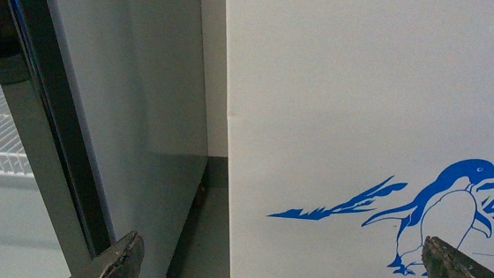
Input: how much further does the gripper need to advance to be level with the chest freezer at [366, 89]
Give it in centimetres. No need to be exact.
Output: ~16 cm.
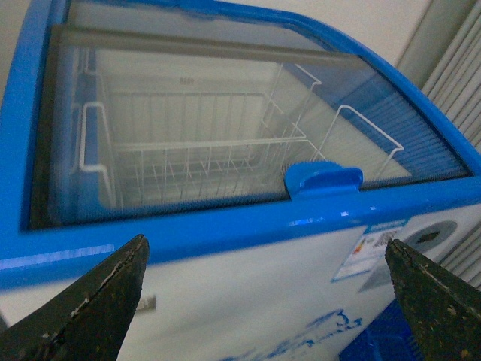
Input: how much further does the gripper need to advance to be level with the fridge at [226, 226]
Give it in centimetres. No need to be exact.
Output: ~10 cm.
